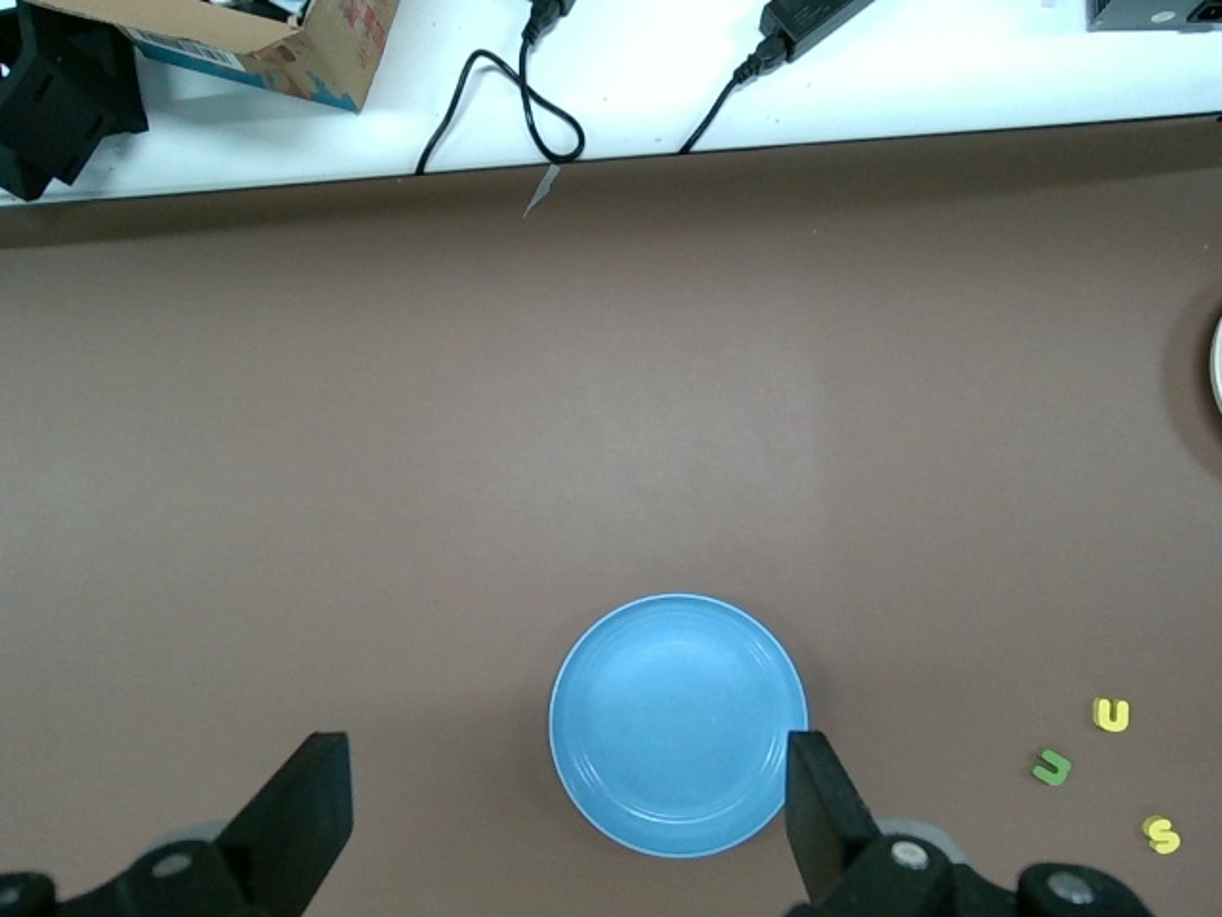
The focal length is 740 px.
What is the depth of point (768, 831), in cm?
57.8
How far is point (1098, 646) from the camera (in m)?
0.59
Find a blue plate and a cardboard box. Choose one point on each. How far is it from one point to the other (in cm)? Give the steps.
Blue plate: pixel (676, 698), depth ≈ 58.5 cm
Cardboard box: pixel (319, 58), depth ≈ 58.2 cm
Difference in the image plane ≈ 58.1 cm
Depth difference = 58.5 - 58.2 = 0.3 cm
Straight-line distance = √(difference in the image plane² + depth difference²) = √(58.1² + 0.3²) = 58.1 cm
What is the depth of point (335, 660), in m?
0.60
